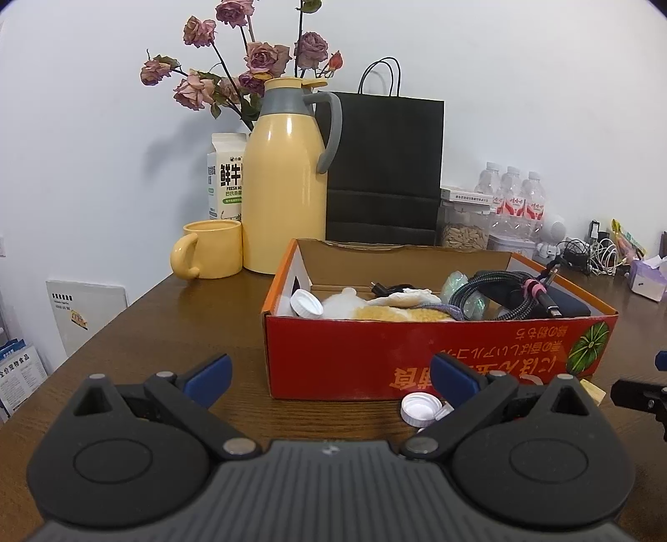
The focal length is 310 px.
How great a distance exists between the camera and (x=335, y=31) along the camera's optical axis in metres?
0.561

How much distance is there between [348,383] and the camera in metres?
0.212

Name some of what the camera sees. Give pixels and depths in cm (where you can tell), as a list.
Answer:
- yellow mug (210, 254): 44.4 cm
- red cardboard box (436, 347)
- milk carton (225, 175): 51.0 cm
- coiled cable (500, 292)
- white cap (419, 409): 20.1 cm
- yellow thermos (286, 183): 44.1 cm

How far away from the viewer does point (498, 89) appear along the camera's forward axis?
0.591m

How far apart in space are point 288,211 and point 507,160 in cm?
57.9

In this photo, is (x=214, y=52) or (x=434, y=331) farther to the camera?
(x=214, y=52)

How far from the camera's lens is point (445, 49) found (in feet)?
1.856

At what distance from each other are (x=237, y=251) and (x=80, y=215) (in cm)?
68.5

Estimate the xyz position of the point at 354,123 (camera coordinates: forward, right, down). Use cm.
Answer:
(55.2, 4.3, -30.1)

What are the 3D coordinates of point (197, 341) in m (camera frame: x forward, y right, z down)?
(0.291, -0.136, 0.063)

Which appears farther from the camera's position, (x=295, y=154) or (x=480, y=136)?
(x=480, y=136)

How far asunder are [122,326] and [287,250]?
0.217m

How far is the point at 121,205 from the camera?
2.318 ft

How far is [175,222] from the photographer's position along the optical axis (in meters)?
0.723

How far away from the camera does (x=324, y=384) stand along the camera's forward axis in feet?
0.696

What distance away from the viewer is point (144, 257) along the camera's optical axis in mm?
755

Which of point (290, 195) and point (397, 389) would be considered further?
point (290, 195)

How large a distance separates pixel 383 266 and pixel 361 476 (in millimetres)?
380
